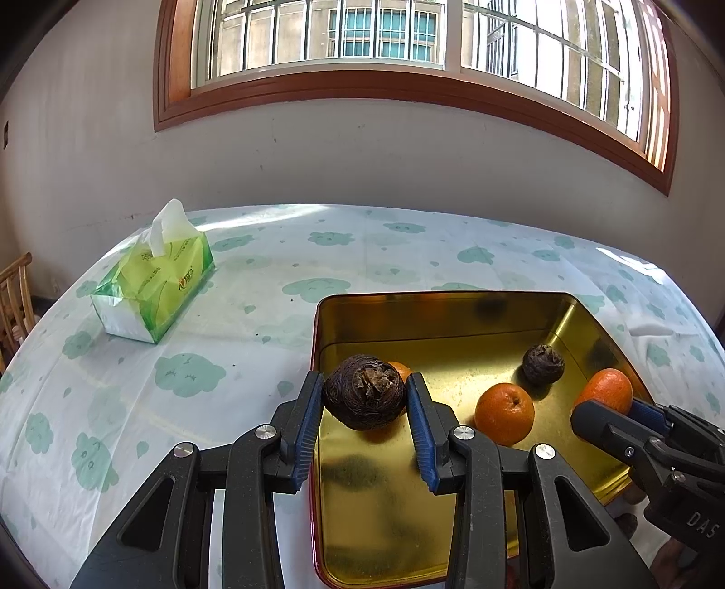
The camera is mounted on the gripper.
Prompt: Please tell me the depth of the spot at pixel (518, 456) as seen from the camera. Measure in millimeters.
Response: 67 millimeters

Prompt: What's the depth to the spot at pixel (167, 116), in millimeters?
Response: 452 millimeters

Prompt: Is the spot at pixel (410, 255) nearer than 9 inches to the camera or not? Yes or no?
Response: No

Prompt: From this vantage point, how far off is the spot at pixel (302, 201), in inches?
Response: 23.8 inches

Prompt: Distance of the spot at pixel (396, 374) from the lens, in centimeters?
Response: 11.4 centimeters

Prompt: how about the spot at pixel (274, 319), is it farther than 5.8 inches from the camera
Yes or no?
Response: Yes

